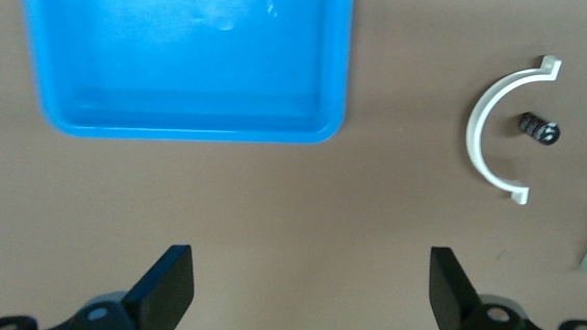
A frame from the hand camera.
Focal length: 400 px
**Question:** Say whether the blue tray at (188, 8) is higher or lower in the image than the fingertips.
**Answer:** higher

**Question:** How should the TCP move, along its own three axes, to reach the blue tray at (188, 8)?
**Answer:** left 154 millimeters, up 157 millimeters, forward 297 millimeters

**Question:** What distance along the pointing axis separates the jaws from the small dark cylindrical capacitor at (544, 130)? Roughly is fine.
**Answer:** 324 millimeters

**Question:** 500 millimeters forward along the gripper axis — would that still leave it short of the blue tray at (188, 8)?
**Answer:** no

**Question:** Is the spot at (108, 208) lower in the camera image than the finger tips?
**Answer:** no

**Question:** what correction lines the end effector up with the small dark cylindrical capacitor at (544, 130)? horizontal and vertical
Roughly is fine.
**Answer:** right 261 millimeters, up 17 millimeters

